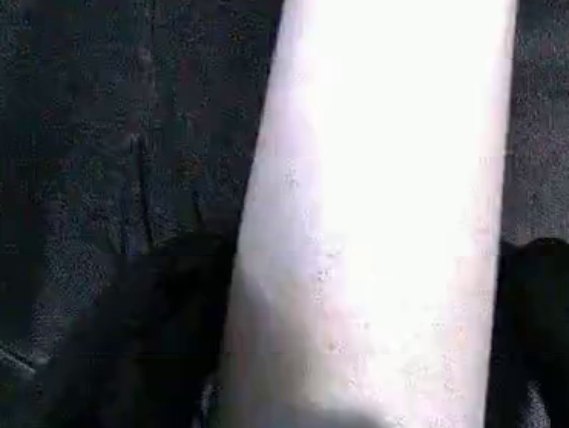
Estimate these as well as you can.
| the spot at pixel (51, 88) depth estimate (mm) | 160 |
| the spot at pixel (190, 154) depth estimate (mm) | 151 |
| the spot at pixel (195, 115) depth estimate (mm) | 152 |
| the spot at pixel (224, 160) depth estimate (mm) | 149 |
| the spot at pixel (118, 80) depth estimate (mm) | 157 |
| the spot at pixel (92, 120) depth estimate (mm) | 157 |
